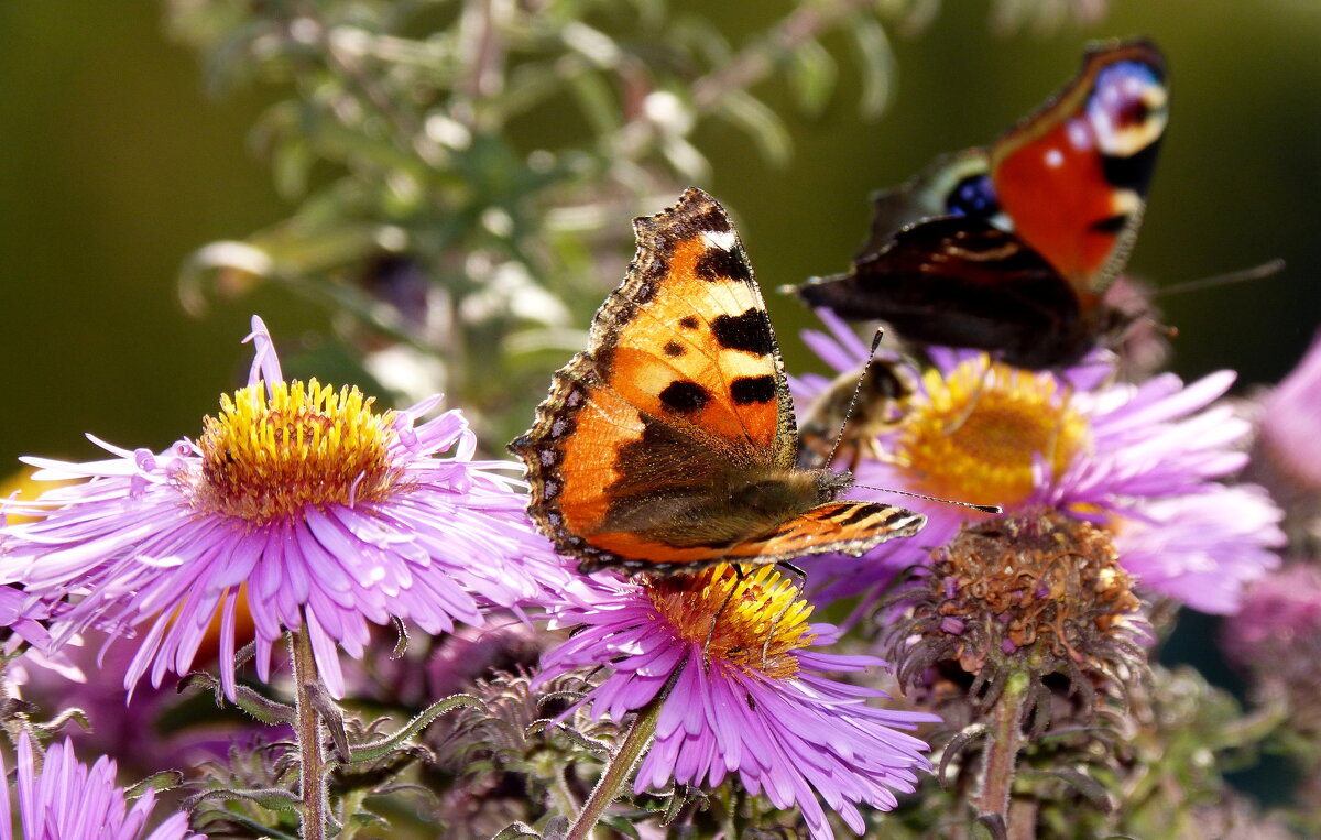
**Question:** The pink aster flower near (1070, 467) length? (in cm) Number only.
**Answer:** 4.1

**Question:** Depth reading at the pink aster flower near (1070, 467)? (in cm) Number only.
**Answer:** 16.5

